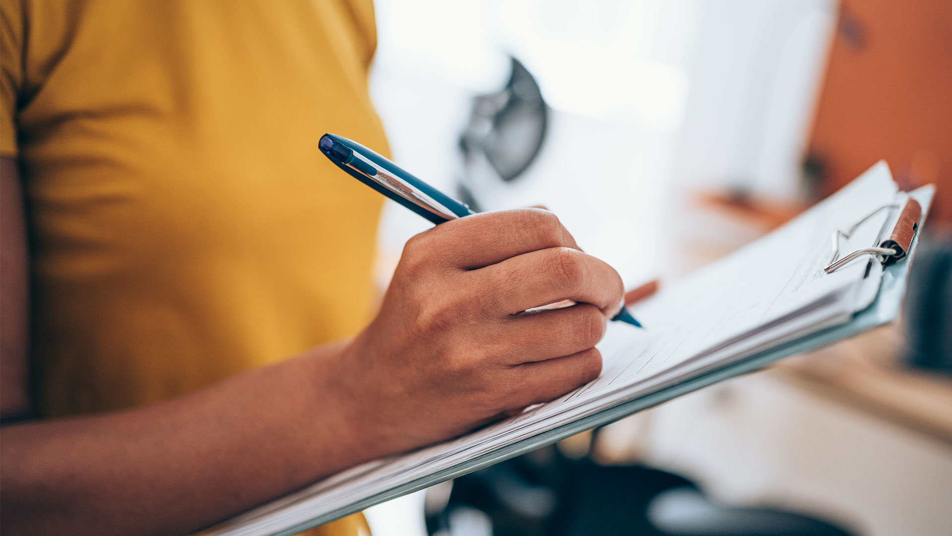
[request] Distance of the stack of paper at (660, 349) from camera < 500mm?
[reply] Yes.
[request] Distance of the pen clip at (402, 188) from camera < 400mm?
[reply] Yes.
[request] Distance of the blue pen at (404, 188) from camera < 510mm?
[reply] Yes.
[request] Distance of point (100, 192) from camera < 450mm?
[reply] Yes.
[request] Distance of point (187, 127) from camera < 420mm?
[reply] Yes.
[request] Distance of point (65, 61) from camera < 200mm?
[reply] No.
